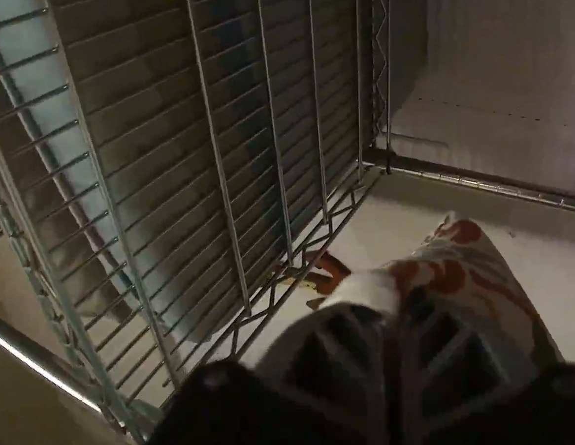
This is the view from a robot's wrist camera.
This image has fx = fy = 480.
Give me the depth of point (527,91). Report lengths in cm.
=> Maybe 64.7cm.
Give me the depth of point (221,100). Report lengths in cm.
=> Maybe 36.4cm.
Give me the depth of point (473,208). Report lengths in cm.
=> Maybe 72.3cm.
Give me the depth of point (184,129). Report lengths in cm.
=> Maybe 34.2cm.
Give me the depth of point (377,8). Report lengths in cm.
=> Maybe 53.2cm.
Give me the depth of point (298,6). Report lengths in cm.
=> Maybe 40.9cm.
